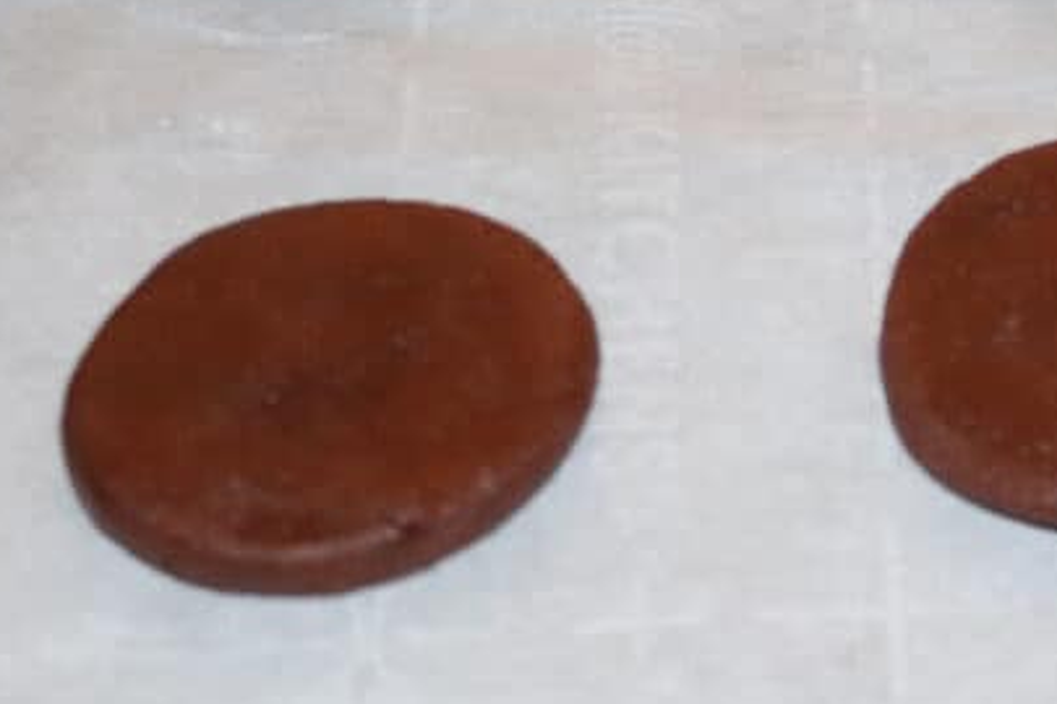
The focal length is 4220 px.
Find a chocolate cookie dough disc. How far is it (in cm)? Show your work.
Position in the image: (330, 395)
Edge pixels: (69, 460), (588, 327)
Size in the image = √((588 − 69)² + (460 − 327)²) = 536 px
Real size ≈ 6.3 cm
Depth = focal length × real size ÷ size in the image = 4220 × 6.3 ÷ 536 = 49.6 cm
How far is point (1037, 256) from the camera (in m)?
0.510
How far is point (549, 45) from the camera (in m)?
0.543
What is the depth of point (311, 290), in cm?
50.6
